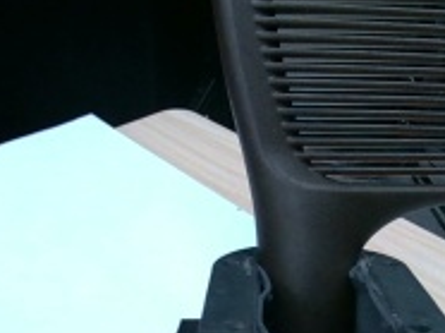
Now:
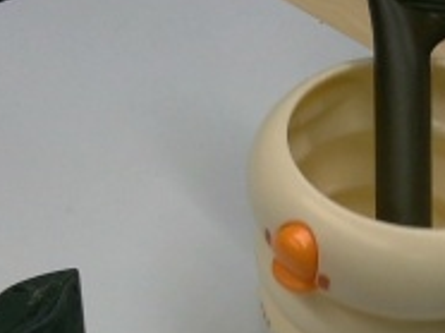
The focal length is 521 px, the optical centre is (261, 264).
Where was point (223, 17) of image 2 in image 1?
[132, 204]
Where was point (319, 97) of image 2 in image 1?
moved
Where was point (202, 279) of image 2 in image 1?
out of view
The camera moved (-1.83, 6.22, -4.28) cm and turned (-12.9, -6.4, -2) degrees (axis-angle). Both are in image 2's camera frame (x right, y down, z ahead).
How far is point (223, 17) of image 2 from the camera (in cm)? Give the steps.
Same point in image 1: (132, 204)
Lens distortion: small
Without the rotation = (132, 204) rotated by (12.9, 6.4, 2) degrees = (192, 79)
Disparity in y = 79 - 17 = 62 px
Pixels from centre = 79 - 264 = -185 px
Depth = (focal length * move down - pixels from centre * move ahead) / disparity = (521 * 6.22 - (-185) * (-4.28)) / 62 = (3240.62 - 791.8) / 62 = 2448.82 / 62 = 39.5 cm
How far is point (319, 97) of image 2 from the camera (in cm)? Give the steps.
Same point in image 1: it moved, so can't triangulate
Depth: about 18.1 cm
